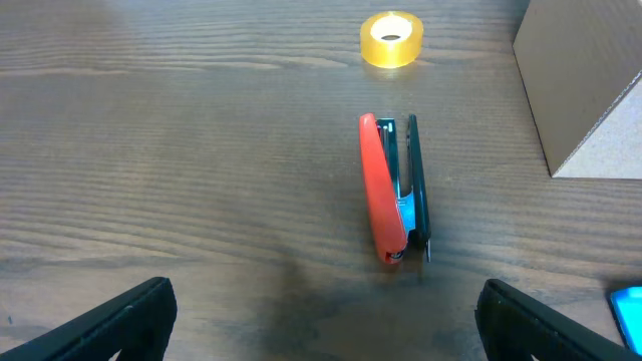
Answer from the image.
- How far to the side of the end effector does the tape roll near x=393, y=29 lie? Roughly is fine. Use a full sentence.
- The lateral move that lines the hand up with the tape roll near x=393, y=29 is 0.06 m to the right.
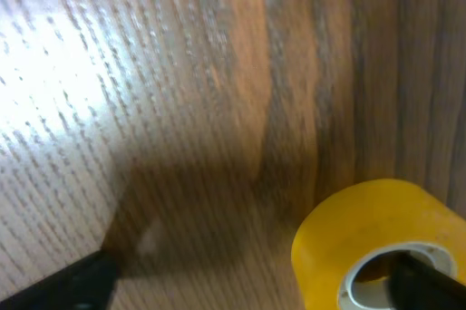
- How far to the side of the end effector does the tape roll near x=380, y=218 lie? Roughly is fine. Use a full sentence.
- The lateral move that lines the hand up with the tape roll near x=380, y=218 is 0.04 m to the right.
